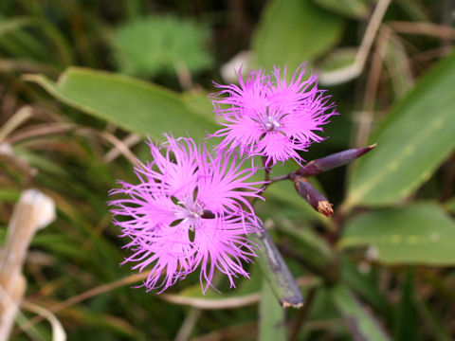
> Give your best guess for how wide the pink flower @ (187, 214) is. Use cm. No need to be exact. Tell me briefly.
About 4 centimetres.
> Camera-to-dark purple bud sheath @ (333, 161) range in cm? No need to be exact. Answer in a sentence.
Its depth is about 23 centimetres.
